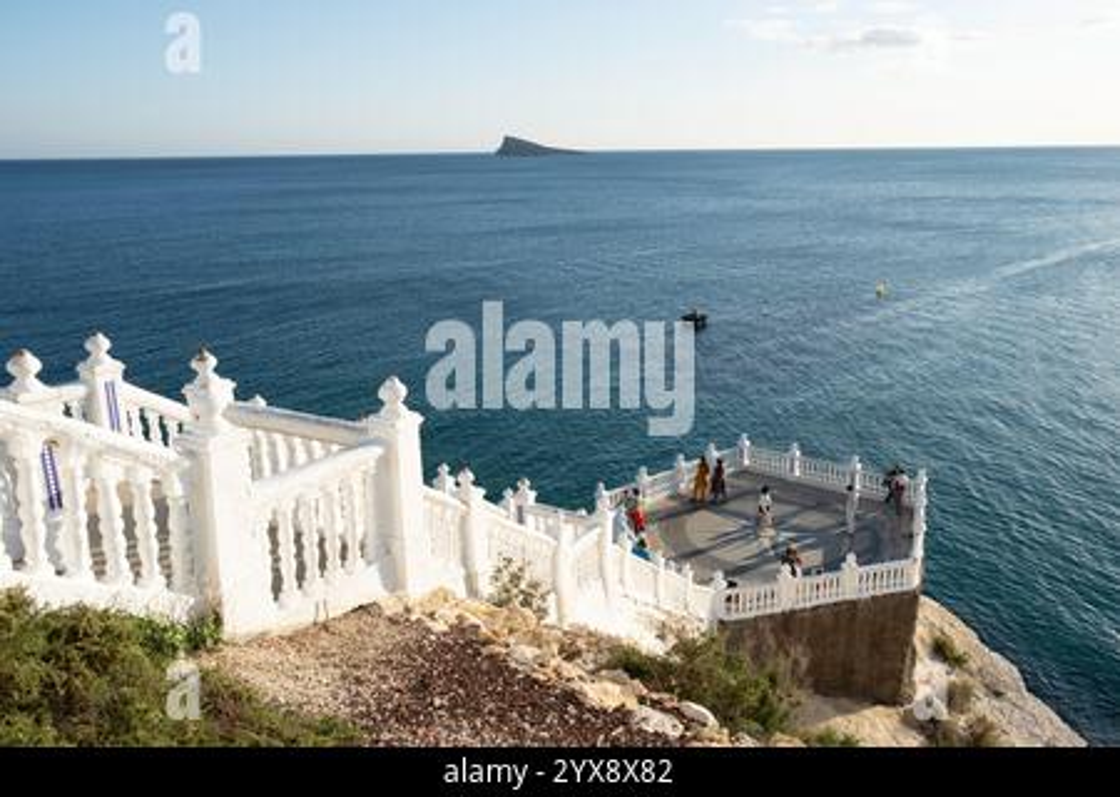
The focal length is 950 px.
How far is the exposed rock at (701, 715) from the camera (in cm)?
880.5
